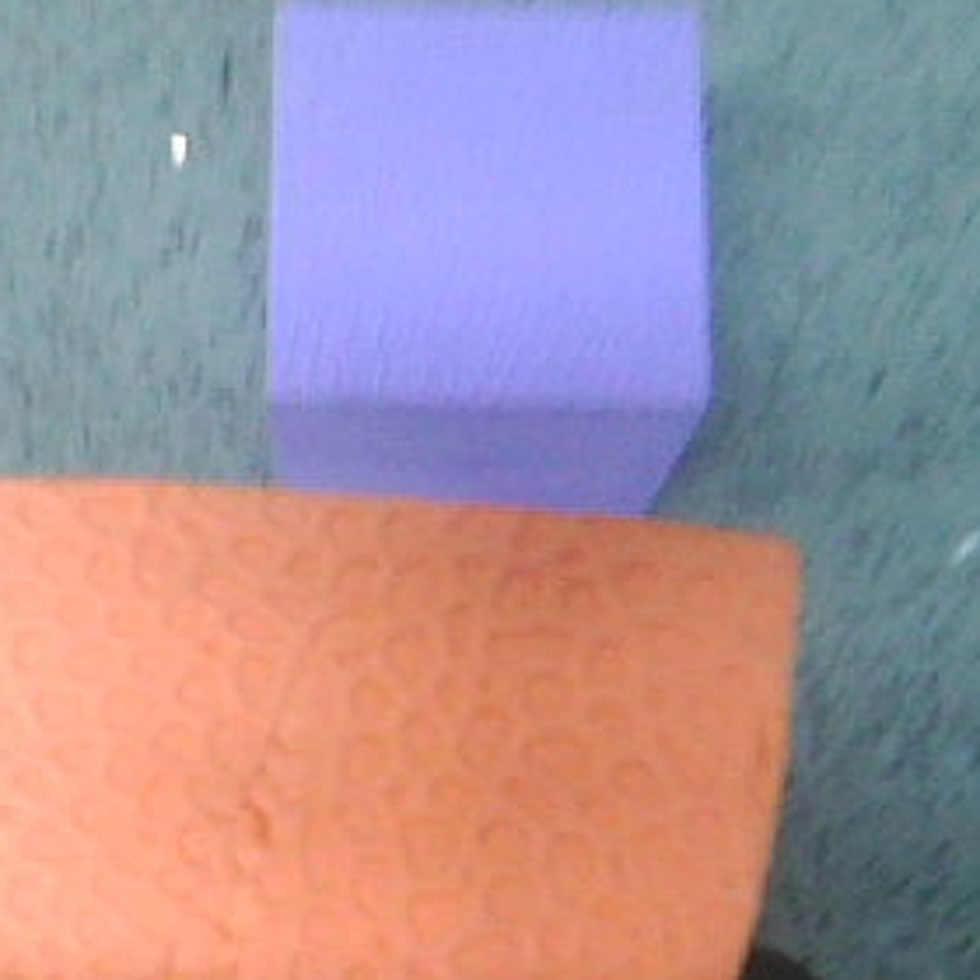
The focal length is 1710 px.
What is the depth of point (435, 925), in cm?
10.8
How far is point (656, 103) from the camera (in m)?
0.239
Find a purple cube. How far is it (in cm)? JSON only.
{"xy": [488, 250], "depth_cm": 23.4}
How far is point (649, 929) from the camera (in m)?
0.107
